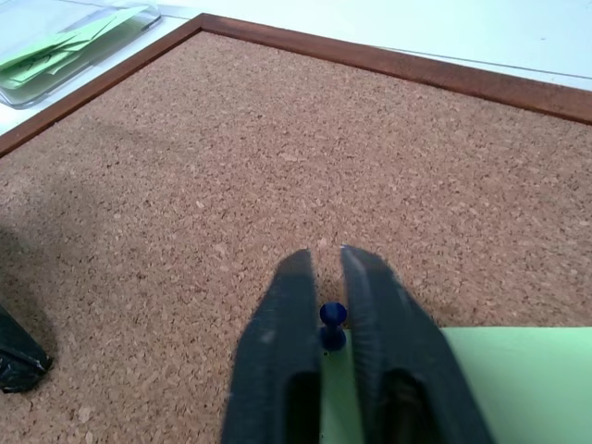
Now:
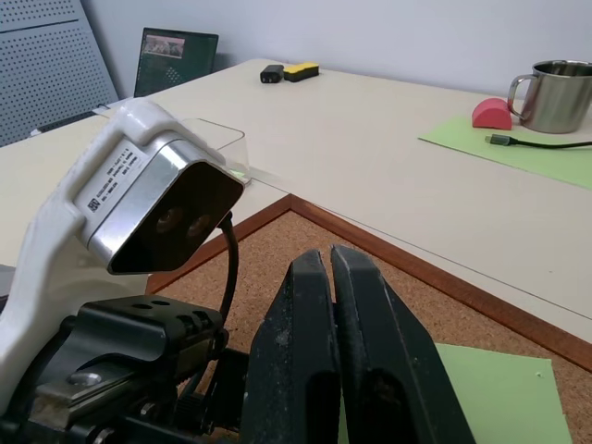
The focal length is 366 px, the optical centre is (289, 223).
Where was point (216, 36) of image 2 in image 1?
out of view
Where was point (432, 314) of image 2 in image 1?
[376, 101]
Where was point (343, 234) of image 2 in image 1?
[265, 40]
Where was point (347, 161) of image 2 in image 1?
out of view
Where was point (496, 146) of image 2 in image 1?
out of view
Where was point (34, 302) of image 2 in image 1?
out of view
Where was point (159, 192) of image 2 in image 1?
out of view
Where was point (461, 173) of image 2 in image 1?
out of view
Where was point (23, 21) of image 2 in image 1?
out of view
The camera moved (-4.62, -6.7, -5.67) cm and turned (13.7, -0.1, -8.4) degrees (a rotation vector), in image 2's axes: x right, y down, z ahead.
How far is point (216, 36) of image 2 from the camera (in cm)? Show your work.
Match in image 1: out of view, so can't triangulate
Depth by eye ≈ 90.6 cm
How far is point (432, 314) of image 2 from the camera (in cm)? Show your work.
Match in image 1: (376, 101)
Lens distortion: small
Corrected for the turn = (376, 101) rotated by (-13.7, 0.1, 8.4) degrees = (383, 206)
Parallax in y = 206 − 314 = -108 px
Pixels from centre = 206 − 223 = -17 px
Depth = (focal length × move down − pixels from centre × move ahead) ÷ parallax = (366 × (-6.7) − (-17) × (-5.67)) ÷ (-108) = (-2452.2 − 96.39) ÷ (-108) = -2548.59 ÷ (-108) = 23.6 cm
